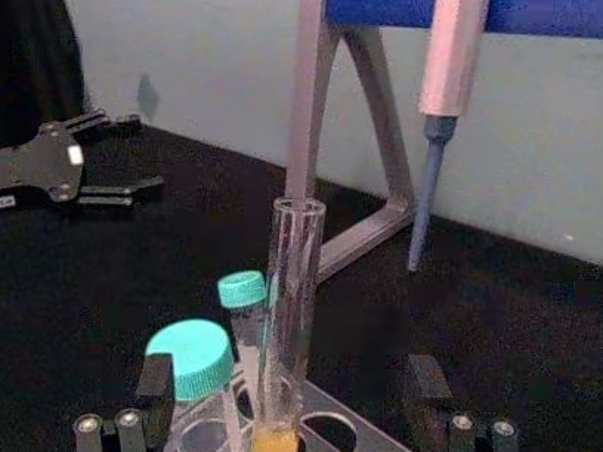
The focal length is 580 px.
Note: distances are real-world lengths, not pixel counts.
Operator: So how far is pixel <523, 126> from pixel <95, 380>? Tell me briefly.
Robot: 14.9 inches or so.
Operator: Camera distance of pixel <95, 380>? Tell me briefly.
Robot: Roughly 15.9 inches from the viewpoint.
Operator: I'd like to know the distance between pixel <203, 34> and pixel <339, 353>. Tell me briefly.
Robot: About 18.7 inches, straight-line.
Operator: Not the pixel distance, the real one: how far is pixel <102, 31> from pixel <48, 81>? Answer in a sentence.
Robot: My estimate is 5.9 inches.
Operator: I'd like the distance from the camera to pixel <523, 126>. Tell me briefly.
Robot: 18.5 inches.
